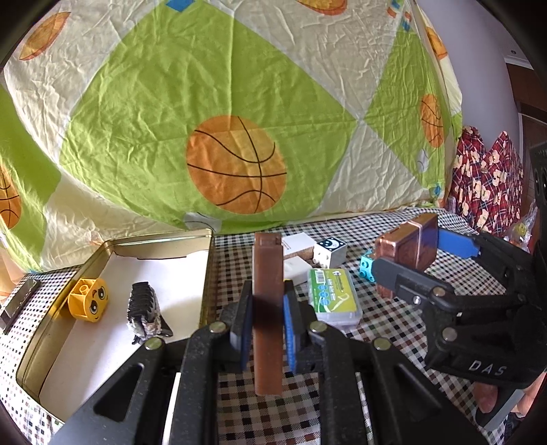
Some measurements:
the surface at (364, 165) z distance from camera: 37.1 centimeters
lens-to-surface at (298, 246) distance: 29.0 centimeters
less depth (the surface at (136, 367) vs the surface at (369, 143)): the surface at (136, 367)
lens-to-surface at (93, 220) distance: 27.2 centimeters
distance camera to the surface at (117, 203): 27.4 centimeters
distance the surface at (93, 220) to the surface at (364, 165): 52.1 centimeters
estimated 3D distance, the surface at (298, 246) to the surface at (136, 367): 25.6 centimeters
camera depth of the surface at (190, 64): 20.8 centimeters
